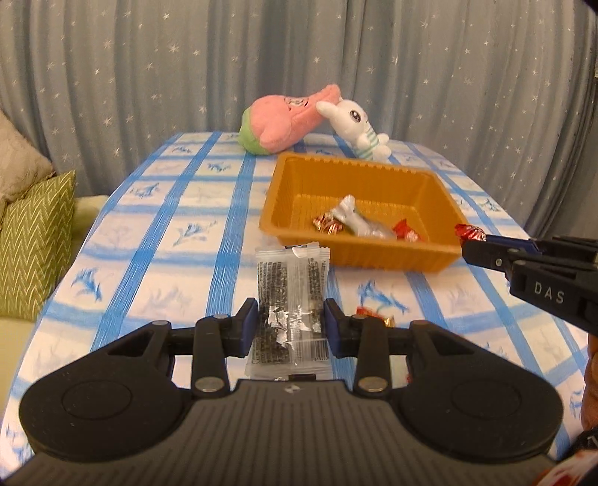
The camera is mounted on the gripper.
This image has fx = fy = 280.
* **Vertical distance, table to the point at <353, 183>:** 33 millimetres
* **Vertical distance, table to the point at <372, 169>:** 60 millimetres
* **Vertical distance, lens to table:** 232 millimetres
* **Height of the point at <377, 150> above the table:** 44 millimetres
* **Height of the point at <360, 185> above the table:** 31 millimetres
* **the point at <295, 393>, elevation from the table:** 167 millimetres
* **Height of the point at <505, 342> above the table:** 0 millimetres
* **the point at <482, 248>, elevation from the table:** 133 millimetres
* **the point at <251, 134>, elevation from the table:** 54 millimetres
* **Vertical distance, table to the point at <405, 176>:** 57 millimetres
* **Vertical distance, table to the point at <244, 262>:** 0 millimetres
